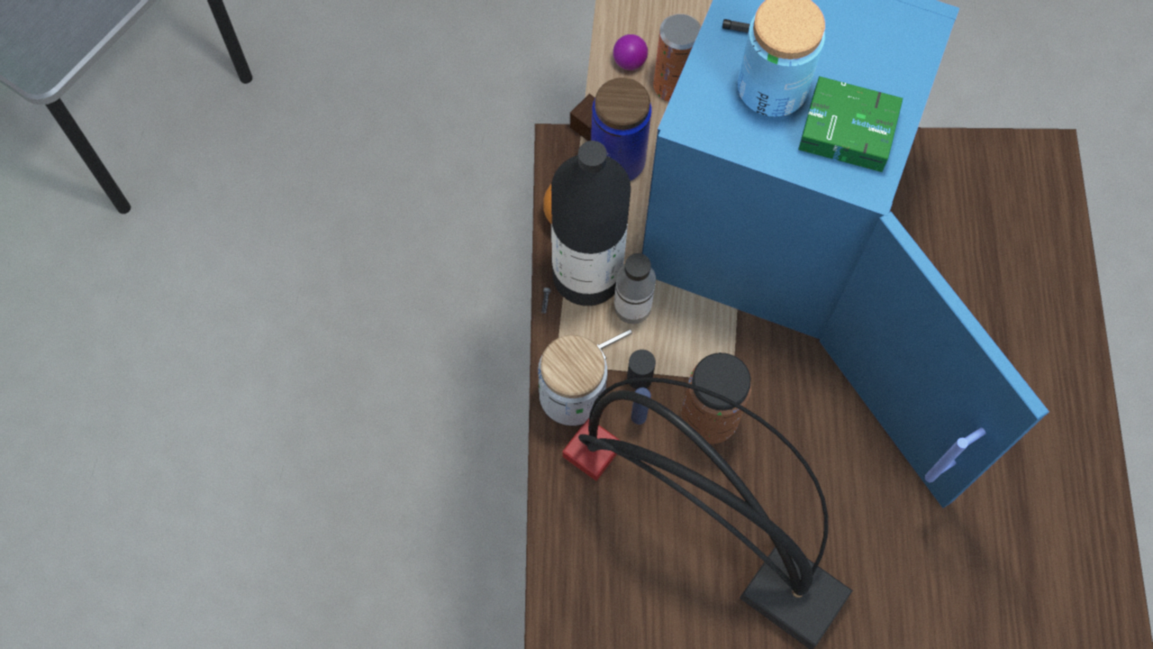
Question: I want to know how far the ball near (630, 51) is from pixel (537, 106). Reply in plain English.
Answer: The distance from the ball near (630, 51) to pixel (537, 106) is 1.10 m.

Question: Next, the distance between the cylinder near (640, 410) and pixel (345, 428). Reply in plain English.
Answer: The segment joining the cylinder near (640, 410) and pixel (345, 428) has a length of 1.14 m.

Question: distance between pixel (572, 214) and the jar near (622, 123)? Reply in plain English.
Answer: Pixel (572, 214) and the jar near (622, 123) are 0.20 m apart.

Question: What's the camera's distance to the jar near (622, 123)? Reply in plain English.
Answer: As far as I can tell, the jar near (622, 123) is 1.61 m from the camera.

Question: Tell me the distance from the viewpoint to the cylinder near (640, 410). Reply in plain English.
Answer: In this image, the depth of the cylinder near (640, 410) is roughly 1.58 m.

